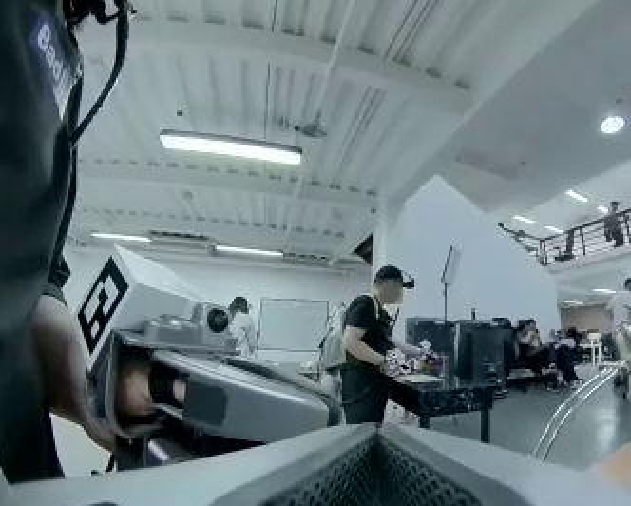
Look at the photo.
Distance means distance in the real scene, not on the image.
pixel <531, 360> → pixel <481, 398> length ... 2.7m
pixel <236, 56> depth value ... 1.5m
pixel <531, 360> camera distance ... 3.0m
